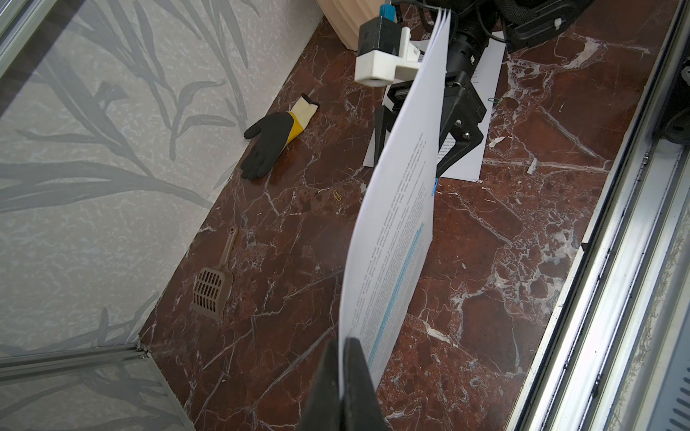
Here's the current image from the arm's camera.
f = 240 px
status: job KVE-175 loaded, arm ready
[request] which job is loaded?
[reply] the loaded job is KVE-175.
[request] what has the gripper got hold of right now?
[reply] it's holding the edge of some printed white paper.
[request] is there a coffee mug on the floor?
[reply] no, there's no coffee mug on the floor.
[request] Distance between pixel [537, 134] and pixel [454, 348] please
In inches, please. Just the number.
[reply] 13.6
[request] Camera-to-pixel [556, 284] range? In inches, please. Just the number.
[reply] 13.0
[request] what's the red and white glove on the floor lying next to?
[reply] the glove is actually black and yellow with a pale cuff, and it's lying near the patterned wall.
[request] What distance separates the spot at [495, 100] from the camera? In inches, please. Just the number.
[reply] 17.2
[request] Measure pixel [508, 75] to the spot at [495, 100], straight line. In inches, please. Just the number.
[reply] 2.0
